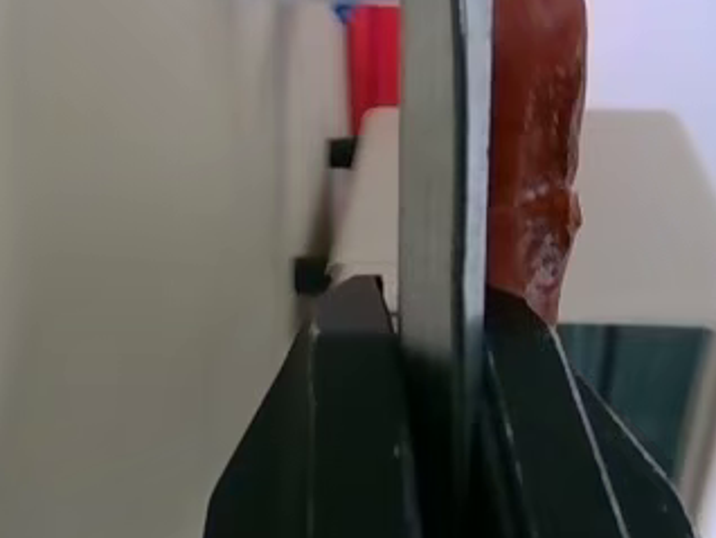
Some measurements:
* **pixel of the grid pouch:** Not in frame
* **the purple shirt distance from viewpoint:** Not in view
